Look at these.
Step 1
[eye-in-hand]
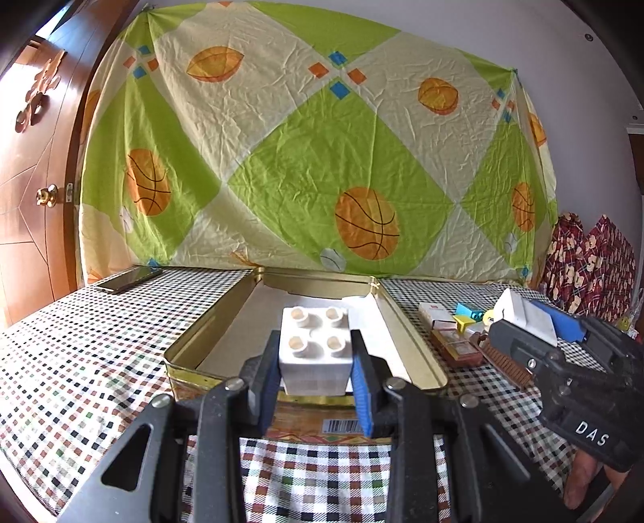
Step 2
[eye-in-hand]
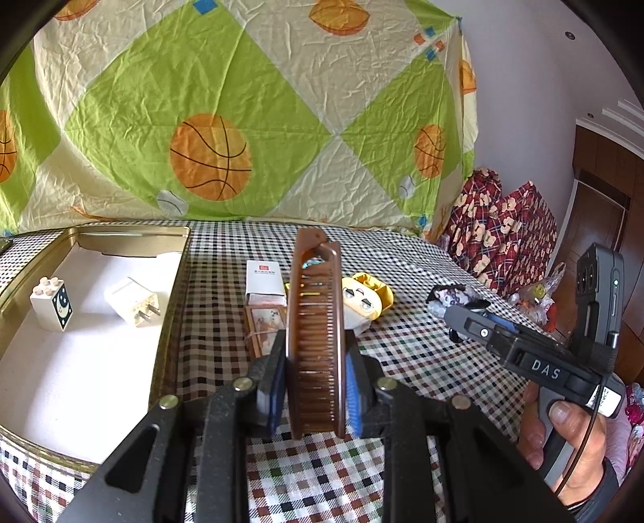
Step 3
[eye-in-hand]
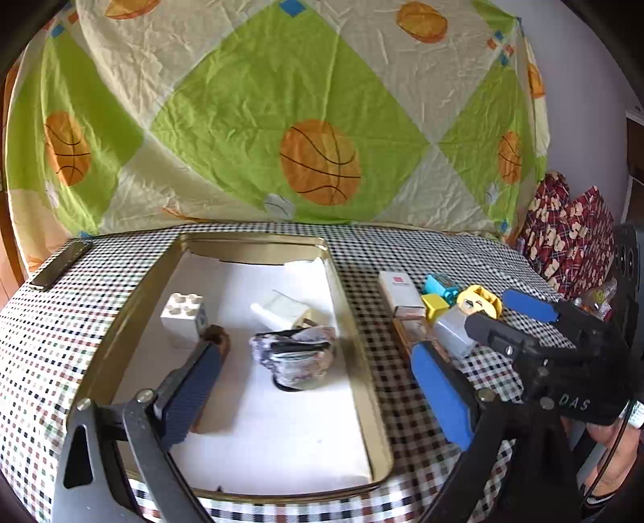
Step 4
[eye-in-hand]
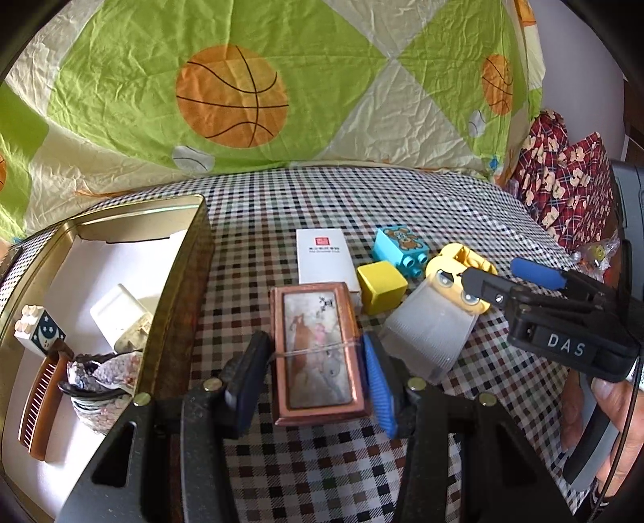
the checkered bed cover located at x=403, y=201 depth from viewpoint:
325mm
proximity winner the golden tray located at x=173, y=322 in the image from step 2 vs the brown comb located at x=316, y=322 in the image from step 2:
the brown comb
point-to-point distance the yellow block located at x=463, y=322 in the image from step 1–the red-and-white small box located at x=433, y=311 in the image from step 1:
50mm
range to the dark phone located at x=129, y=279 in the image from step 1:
397mm
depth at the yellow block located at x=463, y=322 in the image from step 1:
300mm
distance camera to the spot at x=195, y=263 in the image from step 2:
308mm
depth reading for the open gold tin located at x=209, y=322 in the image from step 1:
222mm
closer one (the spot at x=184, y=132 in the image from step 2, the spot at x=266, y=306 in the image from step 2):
the spot at x=266, y=306 in the image from step 2
